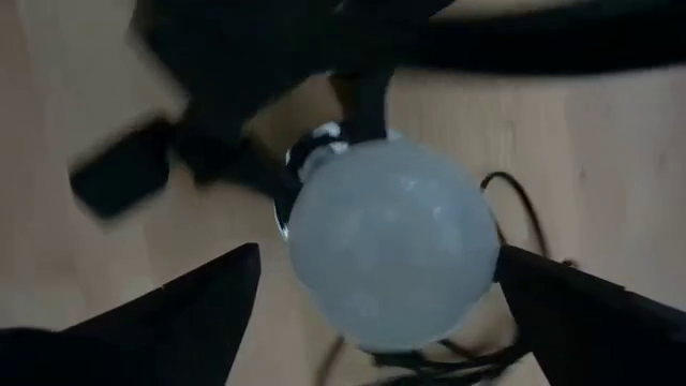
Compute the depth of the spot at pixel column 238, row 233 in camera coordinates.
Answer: About 21.9 cm.
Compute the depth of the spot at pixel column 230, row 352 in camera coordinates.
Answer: About 8.6 cm.
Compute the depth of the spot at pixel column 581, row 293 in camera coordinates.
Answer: About 7.3 cm.
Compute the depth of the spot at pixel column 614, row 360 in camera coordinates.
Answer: About 6.5 cm.
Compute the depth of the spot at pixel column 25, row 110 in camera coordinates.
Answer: About 19.8 cm.
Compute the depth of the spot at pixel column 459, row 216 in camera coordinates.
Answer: About 10.3 cm.
